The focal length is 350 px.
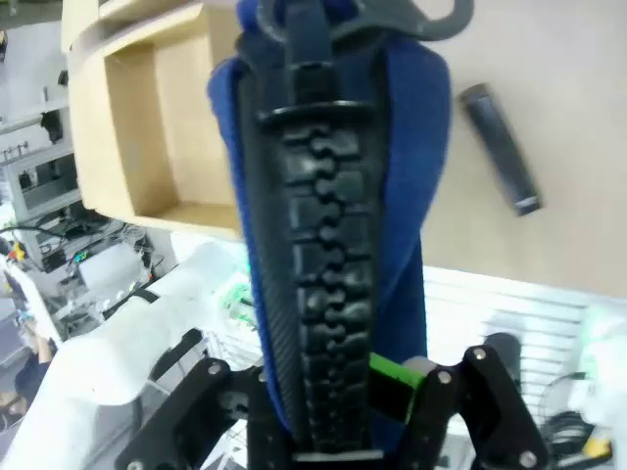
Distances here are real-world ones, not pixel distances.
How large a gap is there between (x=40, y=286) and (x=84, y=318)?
49.8 cm

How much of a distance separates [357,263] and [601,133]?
0.316 meters

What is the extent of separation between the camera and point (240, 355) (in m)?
0.849

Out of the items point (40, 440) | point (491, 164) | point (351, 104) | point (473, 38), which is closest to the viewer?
point (351, 104)

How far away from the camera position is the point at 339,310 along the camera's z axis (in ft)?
0.233

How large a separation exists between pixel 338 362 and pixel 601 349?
0.583 m

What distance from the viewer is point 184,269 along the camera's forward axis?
64.7cm

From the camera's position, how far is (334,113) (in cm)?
6.2

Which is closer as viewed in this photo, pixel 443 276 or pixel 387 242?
pixel 387 242

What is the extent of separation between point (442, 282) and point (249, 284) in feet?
1.218

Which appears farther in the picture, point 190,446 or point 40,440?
point 40,440

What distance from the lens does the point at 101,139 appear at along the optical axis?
1.357 feet

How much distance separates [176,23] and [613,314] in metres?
0.701

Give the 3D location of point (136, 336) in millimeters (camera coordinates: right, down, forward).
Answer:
(-277, 147, 487)

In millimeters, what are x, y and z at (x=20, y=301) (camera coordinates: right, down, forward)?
(-2145, 431, 1907)

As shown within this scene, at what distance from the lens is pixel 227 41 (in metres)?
0.296

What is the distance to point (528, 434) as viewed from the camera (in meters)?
0.076

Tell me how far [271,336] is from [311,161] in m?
0.040

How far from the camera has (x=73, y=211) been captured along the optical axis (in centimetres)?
206.0

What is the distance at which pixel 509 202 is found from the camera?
0.302 m

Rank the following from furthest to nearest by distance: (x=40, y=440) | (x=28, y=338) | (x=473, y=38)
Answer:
(x=28, y=338)
(x=40, y=440)
(x=473, y=38)

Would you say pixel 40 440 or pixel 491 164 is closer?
pixel 491 164

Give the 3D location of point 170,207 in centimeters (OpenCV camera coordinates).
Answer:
(-20.1, -4.9, 46.3)
